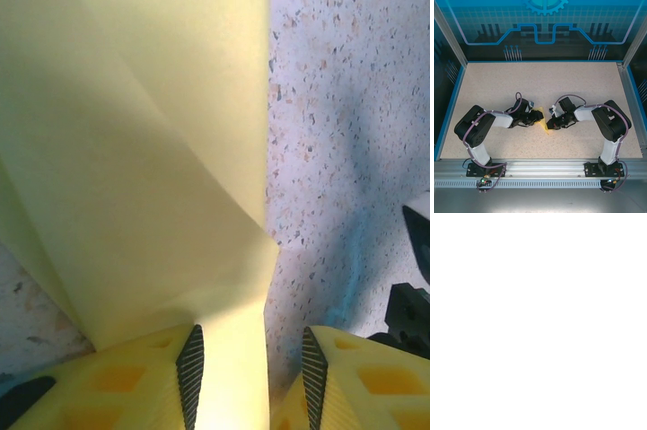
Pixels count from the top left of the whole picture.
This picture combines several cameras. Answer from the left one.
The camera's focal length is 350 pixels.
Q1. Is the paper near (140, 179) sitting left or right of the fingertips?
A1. Left.

